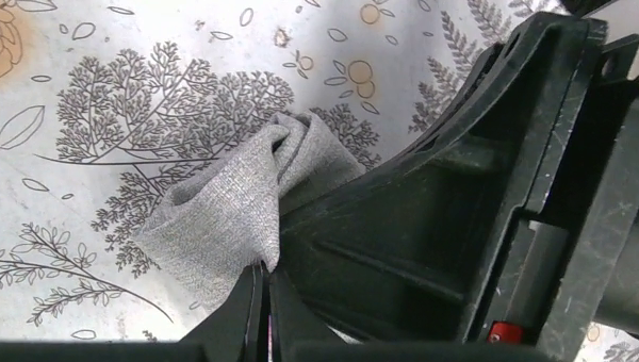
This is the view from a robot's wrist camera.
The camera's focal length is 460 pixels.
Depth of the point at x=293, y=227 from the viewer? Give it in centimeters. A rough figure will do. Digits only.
14

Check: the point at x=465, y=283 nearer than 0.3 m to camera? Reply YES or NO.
YES

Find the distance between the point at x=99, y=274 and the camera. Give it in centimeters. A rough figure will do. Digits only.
16

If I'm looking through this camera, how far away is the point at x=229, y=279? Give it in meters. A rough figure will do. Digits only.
0.15

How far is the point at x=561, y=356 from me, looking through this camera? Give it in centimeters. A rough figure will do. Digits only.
12

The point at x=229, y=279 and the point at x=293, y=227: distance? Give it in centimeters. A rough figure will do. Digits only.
3

